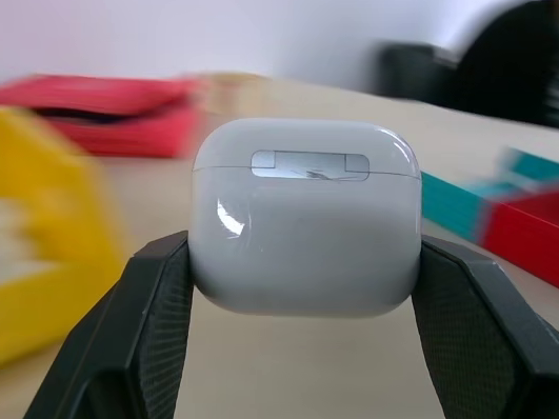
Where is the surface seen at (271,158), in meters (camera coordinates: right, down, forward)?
(-0.002, -0.011, 0.089)

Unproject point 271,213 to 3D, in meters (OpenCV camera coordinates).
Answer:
(-0.002, 0.001, 0.087)

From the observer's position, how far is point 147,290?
0.069 meters

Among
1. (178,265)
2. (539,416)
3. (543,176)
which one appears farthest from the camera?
(543,176)

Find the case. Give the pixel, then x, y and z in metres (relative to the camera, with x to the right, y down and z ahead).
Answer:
(306,216), at (0.006, 0.001, 0.087)

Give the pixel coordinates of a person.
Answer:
(557,39)

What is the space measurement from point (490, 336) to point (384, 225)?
30mm

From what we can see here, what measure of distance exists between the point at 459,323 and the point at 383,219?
0.025 meters

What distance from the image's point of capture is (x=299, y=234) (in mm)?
86

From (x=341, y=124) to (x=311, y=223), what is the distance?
0.023 meters

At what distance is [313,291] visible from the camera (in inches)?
3.41

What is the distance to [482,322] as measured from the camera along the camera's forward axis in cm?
6.6

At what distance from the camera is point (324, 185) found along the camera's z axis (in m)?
0.088

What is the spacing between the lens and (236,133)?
3.57 inches

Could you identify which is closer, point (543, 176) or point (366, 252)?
point (366, 252)

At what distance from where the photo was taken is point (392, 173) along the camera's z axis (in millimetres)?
89

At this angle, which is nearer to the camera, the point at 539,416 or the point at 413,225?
the point at 539,416

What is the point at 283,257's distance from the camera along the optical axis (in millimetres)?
86
